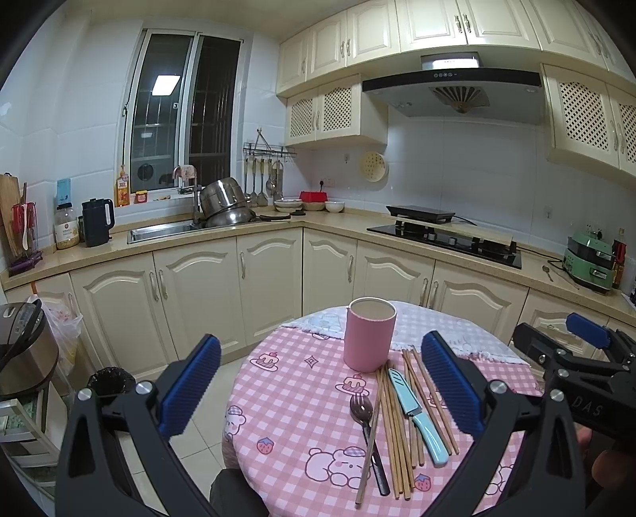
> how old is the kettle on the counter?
Can't tell from the photo.
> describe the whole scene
It's a home kitchen with cream cabinets, a beige countertop, a sink under a dark window and a gas hob below a range hood. In front is a table with a pink checked cloth, holding a pink cup, a bunch of chopsticks, a fork and a light blue-handled utensil. Dark grippers with blue pads reach in from both sides.
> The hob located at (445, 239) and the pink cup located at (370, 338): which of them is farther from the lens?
The hob.
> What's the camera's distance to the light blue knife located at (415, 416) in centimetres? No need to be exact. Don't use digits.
Twenty-eight centimetres.
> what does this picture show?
A kitchen with cream cabinets, seen past two dark grippers with blue pads, with a round table in front holding a pink cup, chopsticks, a fork and a light blue-handled utensil.
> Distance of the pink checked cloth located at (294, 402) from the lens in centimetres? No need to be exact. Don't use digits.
Thirty-three centimetres.
